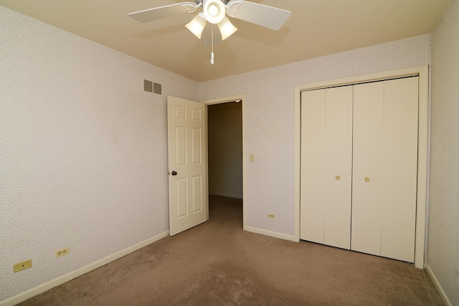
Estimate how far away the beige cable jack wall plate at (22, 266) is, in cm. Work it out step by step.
Endpoints: (13, 269), (31, 262)
True span ≈ 17.3 cm
Span in pixels = √((31 - 13)² + (269 - 262)²) = 19 px
Focal length ≈ 210 px
Depth = focal length × true span / span in pixels = 210 × 17.3 / 19 = 191.2 cm
